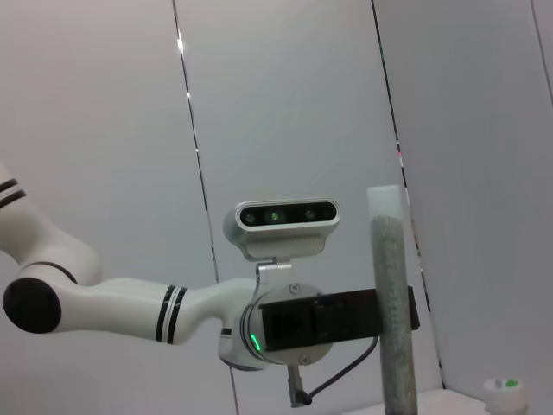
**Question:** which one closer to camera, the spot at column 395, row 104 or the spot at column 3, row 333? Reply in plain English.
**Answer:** Between the spot at column 395, row 104 and the spot at column 3, row 333, the one that comes first in depth is the spot at column 3, row 333.

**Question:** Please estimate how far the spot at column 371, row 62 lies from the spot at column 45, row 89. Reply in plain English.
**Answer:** The Euclidean distance from the spot at column 371, row 62 to the spot at column 45, row 89 measures 23.9 in.

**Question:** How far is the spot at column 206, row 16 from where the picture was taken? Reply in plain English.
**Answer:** The depth of the spot at column 206, row 16 is 38.4 in.

